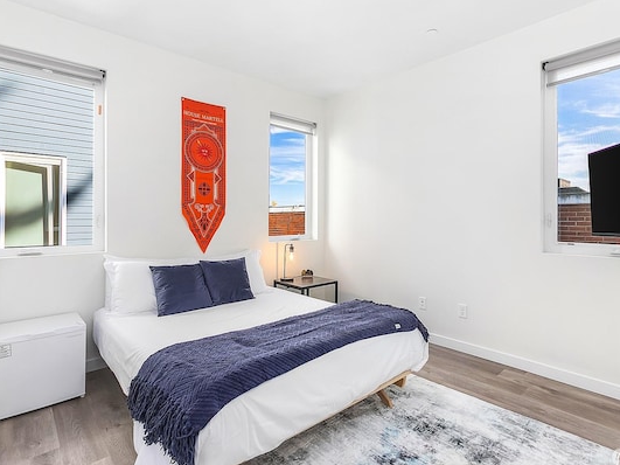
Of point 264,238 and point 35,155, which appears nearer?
point 35,155

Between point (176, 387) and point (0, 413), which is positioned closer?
point (176, 387)

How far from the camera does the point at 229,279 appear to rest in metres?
3.13

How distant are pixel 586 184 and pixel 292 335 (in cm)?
247

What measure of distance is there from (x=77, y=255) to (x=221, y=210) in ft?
4.21

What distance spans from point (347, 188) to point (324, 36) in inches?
69.7

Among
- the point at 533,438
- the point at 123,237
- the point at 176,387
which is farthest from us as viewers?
the point at 123,237

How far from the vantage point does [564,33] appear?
262 cm

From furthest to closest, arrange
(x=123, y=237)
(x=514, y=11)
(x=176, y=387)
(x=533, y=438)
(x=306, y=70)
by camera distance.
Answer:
(x=306, y=70) > (x=123, y=237) > (x=514, y=11) > (x=533, y=438) > (x=176, y=387)

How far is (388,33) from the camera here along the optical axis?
294 cm

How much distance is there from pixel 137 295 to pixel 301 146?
2645 mm

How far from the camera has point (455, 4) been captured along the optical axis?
2.52 meters

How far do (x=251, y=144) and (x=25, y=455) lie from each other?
9.87 feet

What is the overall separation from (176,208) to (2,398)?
1.78m

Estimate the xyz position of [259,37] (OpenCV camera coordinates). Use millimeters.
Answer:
(-422, -1652, 3056)

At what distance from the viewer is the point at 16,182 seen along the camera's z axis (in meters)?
2.75

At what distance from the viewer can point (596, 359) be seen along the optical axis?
8.27ft

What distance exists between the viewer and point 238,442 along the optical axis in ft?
4.98

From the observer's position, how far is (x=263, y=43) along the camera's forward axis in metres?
3.16

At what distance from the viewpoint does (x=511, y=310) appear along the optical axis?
2.96 meters

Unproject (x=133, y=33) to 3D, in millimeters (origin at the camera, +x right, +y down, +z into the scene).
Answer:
(-1452, -1645, 3016)

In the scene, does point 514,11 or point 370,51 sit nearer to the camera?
point 514,11

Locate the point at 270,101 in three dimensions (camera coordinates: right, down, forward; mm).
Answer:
(-442, -1483, 4064)
